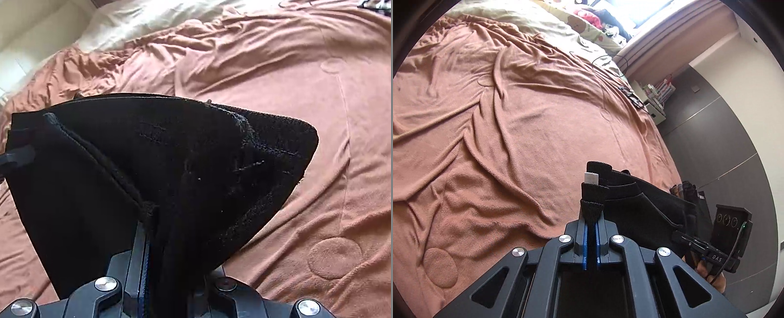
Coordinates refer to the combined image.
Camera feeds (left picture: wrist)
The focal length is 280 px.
From the lens, the surface at (240, 289) is about 80 mm away.
Depth-wise, of the surface at (340, 212) and the surface at (203, 268), the nearer is the surface at (203, 268).
The surface at (369, 134) appears at a camera distance of 280 mm.
Going straight from the surface at (284, 152) to the surface at (369, 134) covers 262 mm.
As far as I can tell, the surface at (195, 305) is 79 mm from the camera.
The range from the camera to the surface at (284, 152) is 83 mm.
The distance from the surface at (340, 212) to the surface at (195, 305) is 208 mm.
